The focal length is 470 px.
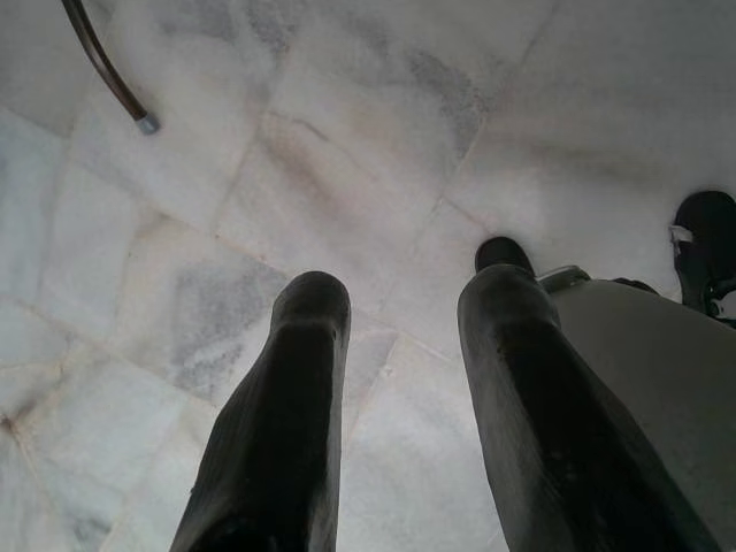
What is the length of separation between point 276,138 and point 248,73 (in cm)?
9.5

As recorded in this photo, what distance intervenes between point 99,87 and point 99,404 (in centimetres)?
48.3

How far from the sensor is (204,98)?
2.102ft

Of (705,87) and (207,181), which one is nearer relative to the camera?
(705,87)

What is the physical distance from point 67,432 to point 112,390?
123 mm

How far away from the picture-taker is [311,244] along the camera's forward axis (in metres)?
0.639

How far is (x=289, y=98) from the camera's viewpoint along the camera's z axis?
61.9 cm

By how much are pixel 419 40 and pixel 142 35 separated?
0.386m

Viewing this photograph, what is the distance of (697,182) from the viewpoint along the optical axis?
0.543 meters

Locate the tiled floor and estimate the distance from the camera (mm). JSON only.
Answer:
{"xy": [344, 137], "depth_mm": 610}

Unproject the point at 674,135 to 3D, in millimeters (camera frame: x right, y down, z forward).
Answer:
(350, -161, 542)

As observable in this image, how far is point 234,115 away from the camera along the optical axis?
0.635m

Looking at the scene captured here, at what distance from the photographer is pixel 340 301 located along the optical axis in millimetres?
100

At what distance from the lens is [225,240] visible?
0.663 meters

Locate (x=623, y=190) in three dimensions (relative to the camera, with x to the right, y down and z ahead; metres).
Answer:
(0.300, -0.100, 0.559)

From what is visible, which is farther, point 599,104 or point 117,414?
point 117,414

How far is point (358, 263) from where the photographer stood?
24.81 inches
